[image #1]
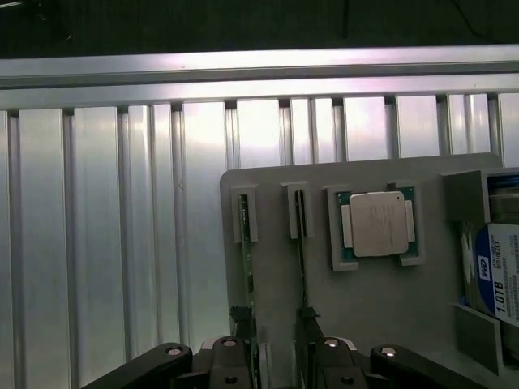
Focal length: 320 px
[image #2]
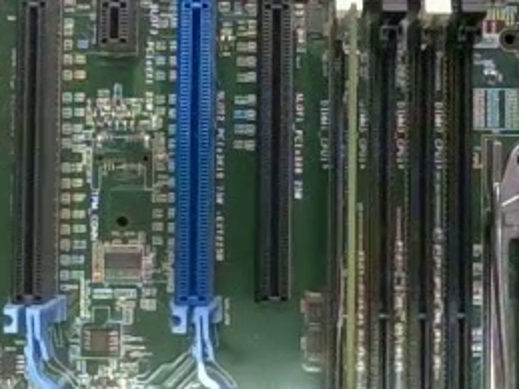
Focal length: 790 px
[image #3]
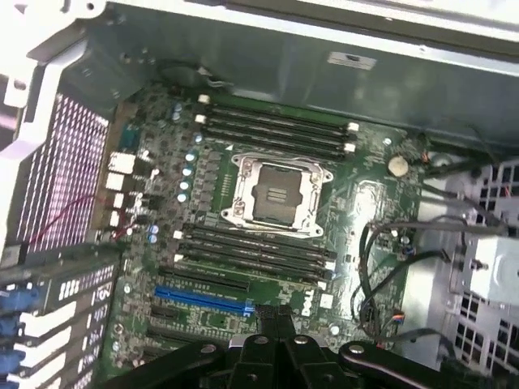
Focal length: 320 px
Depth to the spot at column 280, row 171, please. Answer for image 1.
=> around 22.9 cm
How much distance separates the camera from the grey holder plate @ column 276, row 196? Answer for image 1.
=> around 22.7 cm
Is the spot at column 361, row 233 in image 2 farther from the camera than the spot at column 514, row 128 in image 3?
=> no
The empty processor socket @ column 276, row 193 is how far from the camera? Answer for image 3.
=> around 32.0 cm
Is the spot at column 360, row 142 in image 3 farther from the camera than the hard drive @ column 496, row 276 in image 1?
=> yes
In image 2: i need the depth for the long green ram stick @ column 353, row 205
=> around 20.6 cm
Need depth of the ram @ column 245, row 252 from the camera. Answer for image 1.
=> around 20.2 cm
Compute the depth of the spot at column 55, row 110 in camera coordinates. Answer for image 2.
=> around 20.9 cm
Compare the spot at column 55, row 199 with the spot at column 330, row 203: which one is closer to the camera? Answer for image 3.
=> the spot at column 55, row 199
